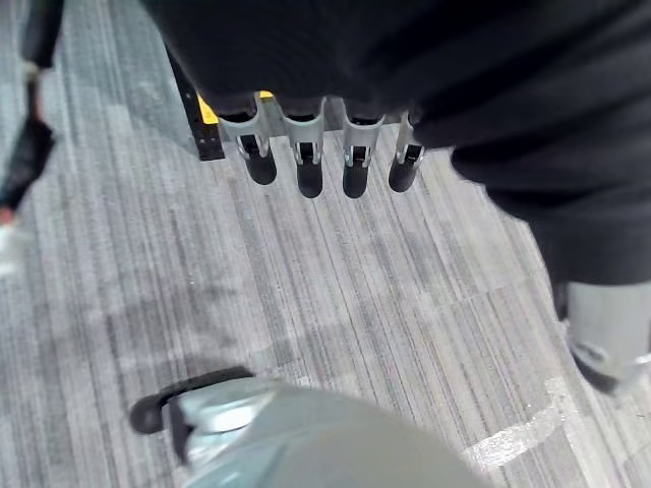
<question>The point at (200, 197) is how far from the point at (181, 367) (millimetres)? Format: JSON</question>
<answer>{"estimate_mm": 314}</answer>
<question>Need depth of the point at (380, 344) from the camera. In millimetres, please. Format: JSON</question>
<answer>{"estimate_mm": 636}</answer>
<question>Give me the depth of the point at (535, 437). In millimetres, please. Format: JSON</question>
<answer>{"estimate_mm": 666}</answer>
